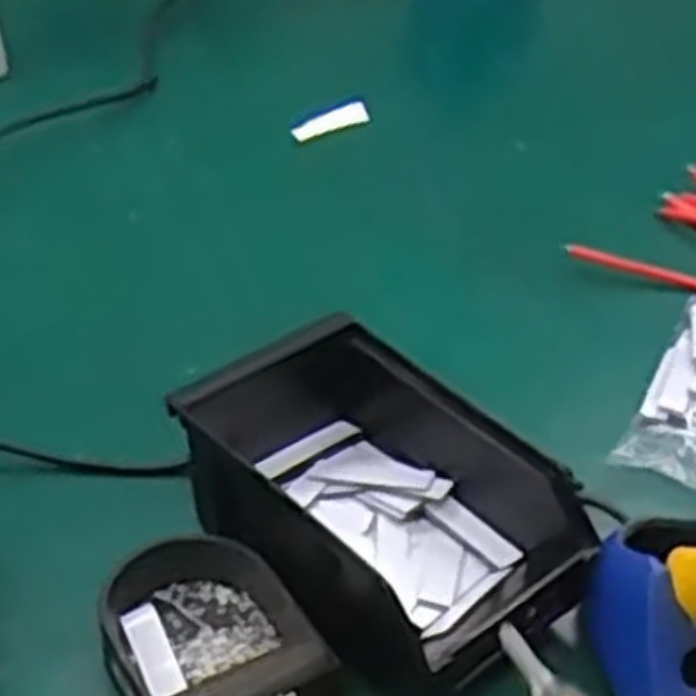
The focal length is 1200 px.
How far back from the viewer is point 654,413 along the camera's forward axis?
2.028ft

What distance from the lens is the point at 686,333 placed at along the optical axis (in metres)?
0.667

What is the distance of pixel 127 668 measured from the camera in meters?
0.489

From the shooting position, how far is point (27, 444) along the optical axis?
595 millimetres

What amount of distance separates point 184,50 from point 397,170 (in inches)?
9.28

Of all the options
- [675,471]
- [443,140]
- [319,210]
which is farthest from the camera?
[443,140]

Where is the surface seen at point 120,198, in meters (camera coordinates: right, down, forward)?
(-0.141, -0.092, 0.771)

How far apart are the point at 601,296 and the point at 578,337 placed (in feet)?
0.142

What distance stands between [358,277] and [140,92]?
280 millimetres

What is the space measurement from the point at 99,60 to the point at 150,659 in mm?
559

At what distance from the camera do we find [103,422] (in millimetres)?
611

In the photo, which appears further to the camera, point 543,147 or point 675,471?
point 543,147

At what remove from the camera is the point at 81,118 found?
854 millimetres

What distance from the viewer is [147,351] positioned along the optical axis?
0.664m

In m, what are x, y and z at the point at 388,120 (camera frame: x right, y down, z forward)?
(0.030, -0.162, 0.878)

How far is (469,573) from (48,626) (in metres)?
0.182

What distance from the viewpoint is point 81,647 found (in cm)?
50.3

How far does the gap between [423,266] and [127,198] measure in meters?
0.193

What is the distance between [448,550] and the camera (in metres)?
0.531

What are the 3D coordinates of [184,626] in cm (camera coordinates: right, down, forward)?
(-7.0, 11.9, 51.1)

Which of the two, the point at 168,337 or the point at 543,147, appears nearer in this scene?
the point at 168,337

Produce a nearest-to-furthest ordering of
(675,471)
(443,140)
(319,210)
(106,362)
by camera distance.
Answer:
(675,471) → (106,362) → (319,210) → (443,140)

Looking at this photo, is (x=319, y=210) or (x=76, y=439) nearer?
(x=76, y=439)
